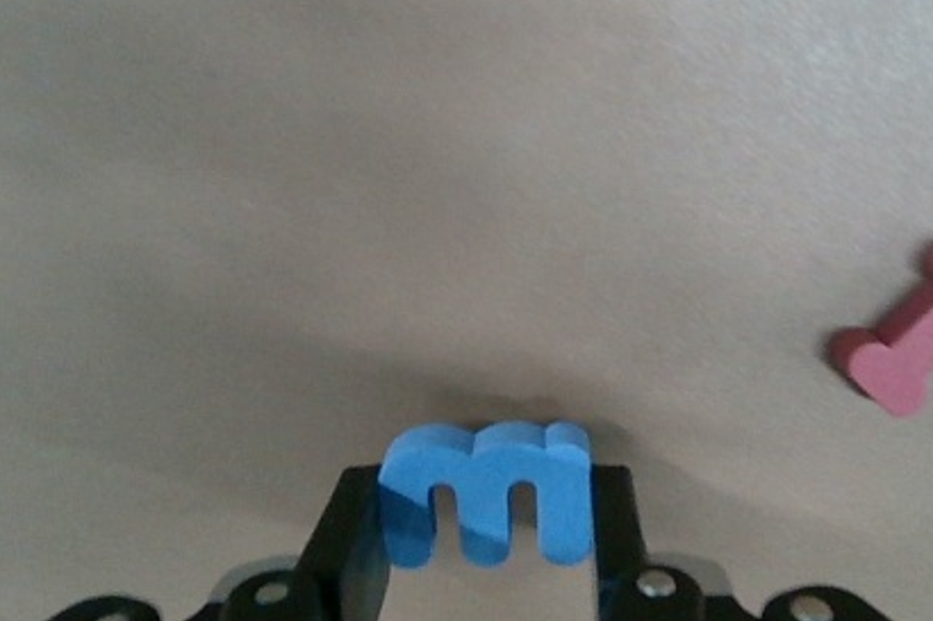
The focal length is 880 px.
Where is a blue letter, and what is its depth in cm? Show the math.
Location: (485, 490)
Edge pixels: (378, 495), (590, 492)
Apparent size = √((590 − 378)² + (495 − 492)²) = 212 px
Actual size ≈ 3.5 cm
Depth = focal length × actual size ÷ apparent size = 880 × 3.5 ÷ 212 = 14.5 cm
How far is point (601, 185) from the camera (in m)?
0.153
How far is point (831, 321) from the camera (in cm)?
15.9
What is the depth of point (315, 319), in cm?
15.8
